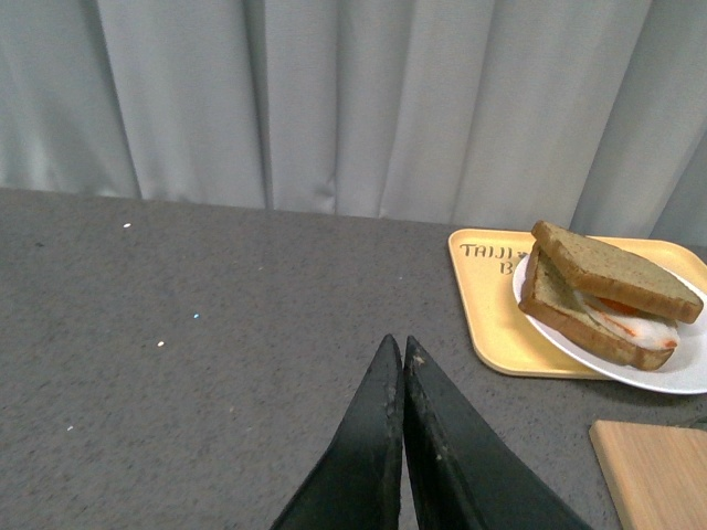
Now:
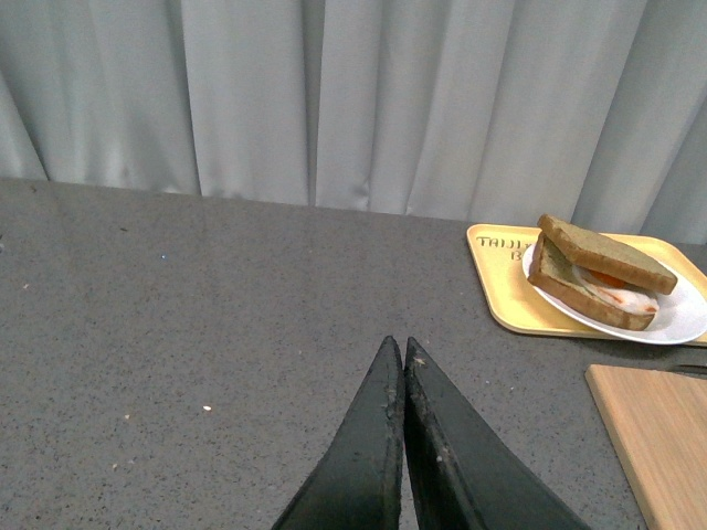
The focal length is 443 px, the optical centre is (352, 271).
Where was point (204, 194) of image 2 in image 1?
[145, 197]
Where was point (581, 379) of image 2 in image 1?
[584, 437]
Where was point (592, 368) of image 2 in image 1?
[598, 425]
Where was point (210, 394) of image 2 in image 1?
[103, 477]
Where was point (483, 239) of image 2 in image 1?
[468, 246]
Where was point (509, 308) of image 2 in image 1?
[496, 341]
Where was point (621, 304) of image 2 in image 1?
[634, 337]
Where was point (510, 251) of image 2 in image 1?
[500, 262]
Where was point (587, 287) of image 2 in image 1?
[591, 315]
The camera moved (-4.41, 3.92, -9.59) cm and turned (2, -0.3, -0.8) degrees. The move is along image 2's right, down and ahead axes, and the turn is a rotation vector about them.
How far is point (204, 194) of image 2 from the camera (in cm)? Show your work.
Match in image 1: (145, 197)
Lens distortion: small
Without the rotation = (145, 197) rotated by (-2, 0.3, 0.8) degrees = (150, 210)
Disparity in x = 150 - 204 = -54 px
Pixels from centre = 150 - 352 = -202 px
Depth = (focal length · move right - pixels from centre · move ahead) / disparity = (443 · (-4.41) - (-202) · (-9.59)) / (-54) = (-1953.63 - 1937.18) / (-54) = -3890.81 / (-54) = 72.1 cm
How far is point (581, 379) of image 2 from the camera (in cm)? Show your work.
Match in image 1: (584, 437)
Lens distortion: small
Without the rotation = (584, 437) rotated by (-2, 0.3, 0.8) degrees = (588, 459)
Disparity in y = 459 - 379 = 80 px
Pixels from centre = 459 - 271 = 188 px
Depth = (focal length · move down - pixels from centre · move ahead) / disparity = (443 · 3.92 - 188 · (-9.59)) / 80 = (1736.56 - (-1802.92)) / 80 = 3539.48 / 80 = 44.2 cm
